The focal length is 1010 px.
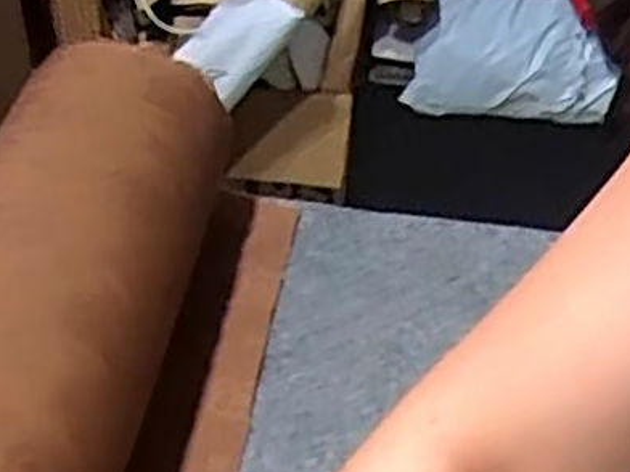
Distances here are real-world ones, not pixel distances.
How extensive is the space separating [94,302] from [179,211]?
0.088 m

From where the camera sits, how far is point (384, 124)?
1.548 m

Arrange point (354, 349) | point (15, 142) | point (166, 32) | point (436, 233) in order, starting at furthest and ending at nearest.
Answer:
point (166, 32), point (436, 233), point (354, 349), point (15, 142)

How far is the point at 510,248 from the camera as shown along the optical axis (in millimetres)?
718

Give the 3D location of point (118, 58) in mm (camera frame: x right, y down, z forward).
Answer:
(-122, -111, 634)

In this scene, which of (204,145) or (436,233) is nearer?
(204,145)

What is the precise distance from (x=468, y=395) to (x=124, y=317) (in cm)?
24.3

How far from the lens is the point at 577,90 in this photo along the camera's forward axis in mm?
1515

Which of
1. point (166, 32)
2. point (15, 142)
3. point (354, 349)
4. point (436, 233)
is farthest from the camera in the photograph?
point (166, 32)

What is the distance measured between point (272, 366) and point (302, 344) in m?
0.026

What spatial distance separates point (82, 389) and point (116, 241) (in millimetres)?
101

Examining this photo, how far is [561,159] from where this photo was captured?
4.844 ft

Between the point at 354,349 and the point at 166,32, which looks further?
the point at 166,32

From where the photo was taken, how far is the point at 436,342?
2.128ft

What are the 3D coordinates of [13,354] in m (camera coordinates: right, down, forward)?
(-0.140, 0.055, 0.481)

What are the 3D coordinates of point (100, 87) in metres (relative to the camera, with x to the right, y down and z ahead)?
(-0.128, -0.089, 0.612)

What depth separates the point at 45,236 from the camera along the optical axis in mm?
544

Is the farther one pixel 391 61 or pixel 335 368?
pixel 391 61

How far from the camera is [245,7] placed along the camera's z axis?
1.393m

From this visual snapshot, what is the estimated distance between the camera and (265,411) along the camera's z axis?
0.602m

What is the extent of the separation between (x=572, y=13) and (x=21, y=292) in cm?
118.3

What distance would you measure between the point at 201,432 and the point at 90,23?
127.5 cm

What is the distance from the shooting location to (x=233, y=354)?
0.629m
